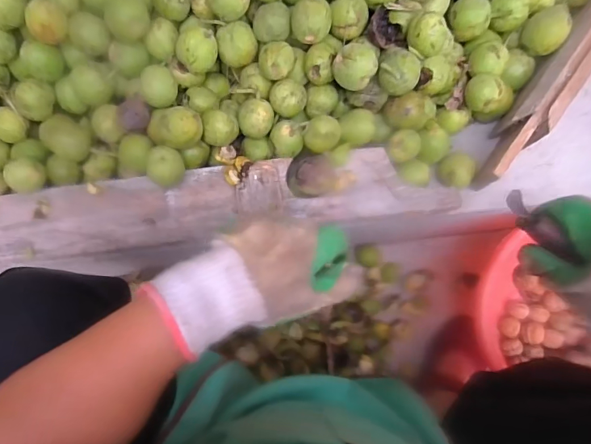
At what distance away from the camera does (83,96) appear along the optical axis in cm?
49.4

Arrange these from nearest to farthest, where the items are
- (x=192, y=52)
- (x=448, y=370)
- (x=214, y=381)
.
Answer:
(x=214, y=381) → (x=192, y=52) → (x=448, y=370)

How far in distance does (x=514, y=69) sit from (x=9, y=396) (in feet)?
2.05

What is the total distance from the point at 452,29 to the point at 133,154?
41.2 cm

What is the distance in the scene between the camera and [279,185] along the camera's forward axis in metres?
0.51

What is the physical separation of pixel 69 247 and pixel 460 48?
1.792ft

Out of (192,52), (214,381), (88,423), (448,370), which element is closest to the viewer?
(88,423)

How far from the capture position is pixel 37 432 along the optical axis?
0.23 m

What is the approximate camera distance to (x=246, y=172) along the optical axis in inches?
20.06

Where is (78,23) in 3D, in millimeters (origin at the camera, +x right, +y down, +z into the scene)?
(-239, -214, 471)

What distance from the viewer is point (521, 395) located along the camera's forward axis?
511 mm

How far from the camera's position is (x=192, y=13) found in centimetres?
51.5

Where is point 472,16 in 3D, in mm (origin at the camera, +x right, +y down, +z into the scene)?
(207, -239, 543)

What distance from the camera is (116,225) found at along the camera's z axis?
1.636 feet

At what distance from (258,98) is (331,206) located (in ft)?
0.51

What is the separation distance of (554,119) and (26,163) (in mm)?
612

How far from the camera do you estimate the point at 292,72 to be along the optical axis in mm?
518

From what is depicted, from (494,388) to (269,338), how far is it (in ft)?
1.09

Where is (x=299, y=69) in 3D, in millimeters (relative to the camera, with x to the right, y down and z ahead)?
(3, -177, 522)

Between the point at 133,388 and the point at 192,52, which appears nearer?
the point at 133,388

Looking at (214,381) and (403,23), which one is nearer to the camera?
(214,381)

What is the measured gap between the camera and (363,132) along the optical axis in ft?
1.70

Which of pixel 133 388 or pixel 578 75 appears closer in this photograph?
pixel 133 388
